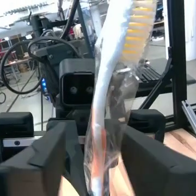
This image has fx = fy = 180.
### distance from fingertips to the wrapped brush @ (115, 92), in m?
0.036 m.

